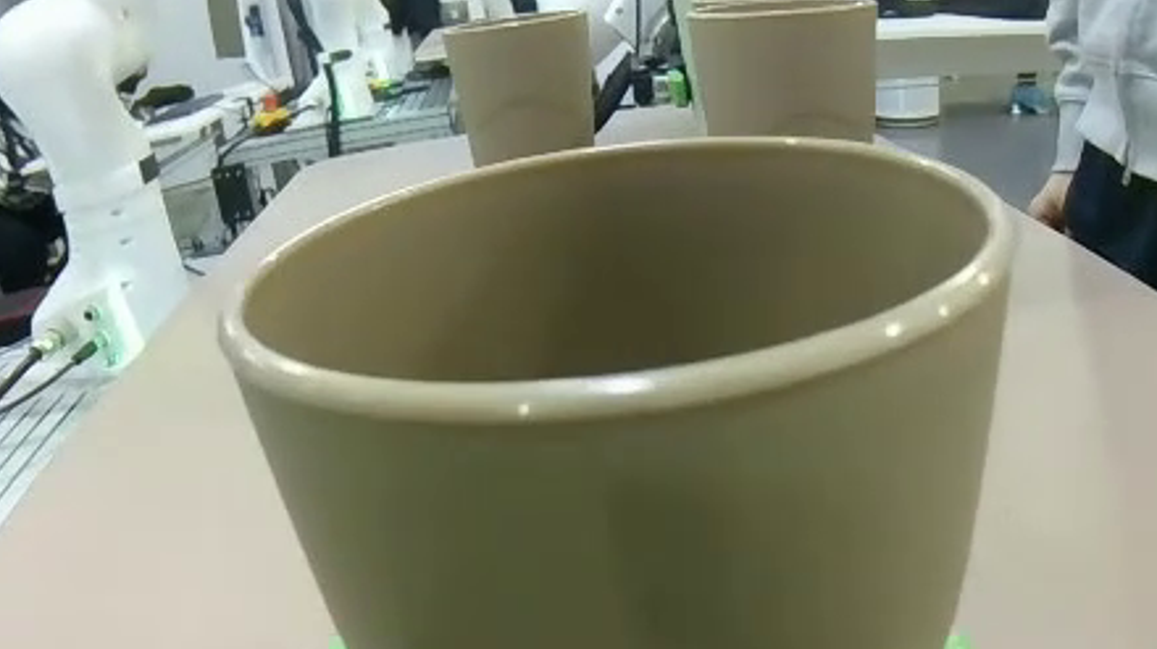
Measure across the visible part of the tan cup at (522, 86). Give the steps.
Physical span ≈ 7.7 cm
Edges: (459, 98), (591, 73)
Apparent span = sqrt((591 - 459)^2 + (98 - 73)^2) = 134 px
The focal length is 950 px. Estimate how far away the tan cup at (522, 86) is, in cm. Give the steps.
Depth = focal length * physical span / apparent span = 950 * 7.7 / 134 = 54.6 cm
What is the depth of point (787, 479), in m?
0.067
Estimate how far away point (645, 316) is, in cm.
14.0
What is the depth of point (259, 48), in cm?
314.8
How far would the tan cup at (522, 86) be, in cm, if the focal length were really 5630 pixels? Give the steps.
Depth = focal length * physical span / apparent span = 5630 * 7.7 / 134 = 323.5 cm
